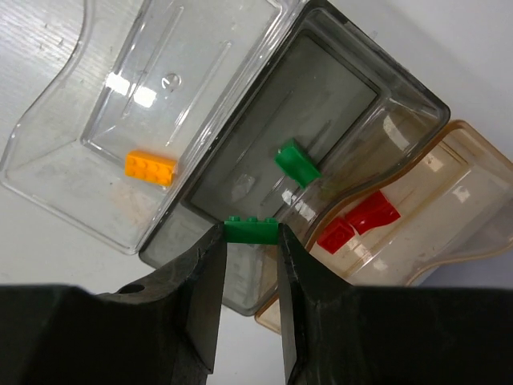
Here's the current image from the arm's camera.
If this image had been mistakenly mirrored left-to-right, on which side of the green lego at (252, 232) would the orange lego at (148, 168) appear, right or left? right
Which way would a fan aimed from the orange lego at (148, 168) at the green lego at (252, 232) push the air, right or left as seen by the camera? right
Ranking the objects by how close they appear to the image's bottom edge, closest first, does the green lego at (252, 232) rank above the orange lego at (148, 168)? yes
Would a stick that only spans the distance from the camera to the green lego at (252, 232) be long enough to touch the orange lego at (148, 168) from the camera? no
